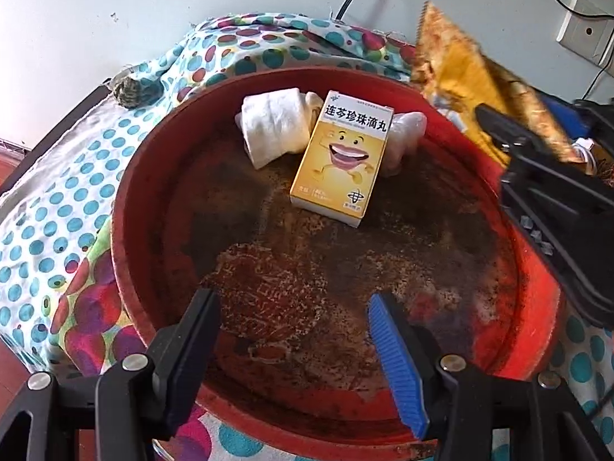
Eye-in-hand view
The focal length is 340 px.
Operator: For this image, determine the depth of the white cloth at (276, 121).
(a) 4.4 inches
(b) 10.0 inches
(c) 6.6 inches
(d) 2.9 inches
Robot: b
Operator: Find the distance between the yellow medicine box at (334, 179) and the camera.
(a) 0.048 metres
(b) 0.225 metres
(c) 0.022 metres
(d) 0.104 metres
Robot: b
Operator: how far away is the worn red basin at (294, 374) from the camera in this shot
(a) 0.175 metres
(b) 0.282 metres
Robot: a
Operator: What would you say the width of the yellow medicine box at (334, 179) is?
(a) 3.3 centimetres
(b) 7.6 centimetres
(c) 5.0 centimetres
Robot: c
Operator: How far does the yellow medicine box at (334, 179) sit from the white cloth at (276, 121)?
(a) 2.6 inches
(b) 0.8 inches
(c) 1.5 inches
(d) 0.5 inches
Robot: a
